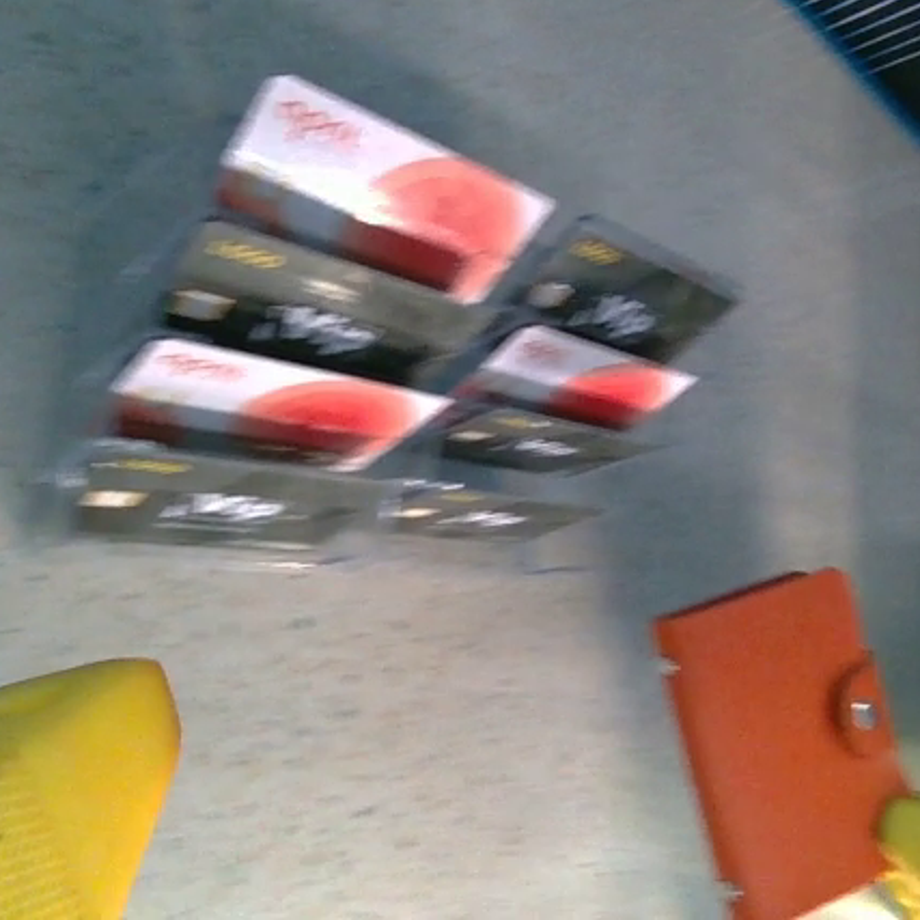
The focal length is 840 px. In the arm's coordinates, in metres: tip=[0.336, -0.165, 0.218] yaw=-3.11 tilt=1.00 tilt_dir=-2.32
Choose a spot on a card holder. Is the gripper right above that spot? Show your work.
Card holder: pixel (781, 737)
Where the gripper would land: (41, 608)
Gap right in the image ≈ 0.191 m
Gap up in the image ≈ -0.046 m
Image right, in the arm's axes = (cos(yaw), sin(yaw)) = (cos(-3.11), sin(-3.11)) = (-1.000, -0.032)
Image up, in the arm's axes = (-sin(yaw), cos(yaw)) = (0.032, -1.000)
Move = gap right × image right + gap up × image up = 0.191 × (-1.000, -0.032) + (-0.046) × (0.032, -1.000) = (-0.192, 0.040) m
New position = tip + move = (0.336, -0.165) + (-0.192, 0.040) = (0.144, -0.125) m
Length of the move = √((-0.192)² + 0.040²) = 0.196 m
Lined up (within 0.02 m)? 0.196 ≥ 0.02, so no
